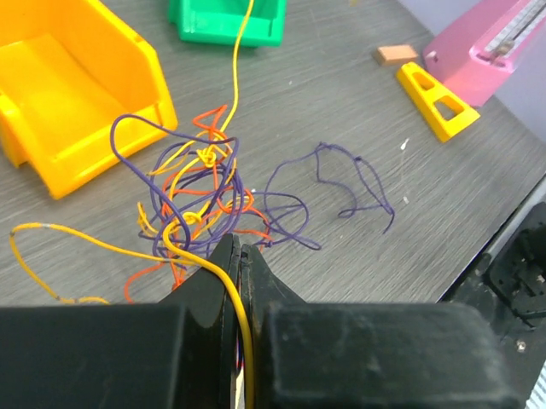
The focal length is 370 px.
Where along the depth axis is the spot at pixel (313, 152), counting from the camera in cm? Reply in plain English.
It's about 40.9 centimeters away.
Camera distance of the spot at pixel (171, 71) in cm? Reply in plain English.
The camera is 38.6 centimeters from the spot at pixel (171, 71).
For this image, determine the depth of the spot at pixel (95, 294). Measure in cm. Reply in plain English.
Somewhere near 25.4 centimeters.
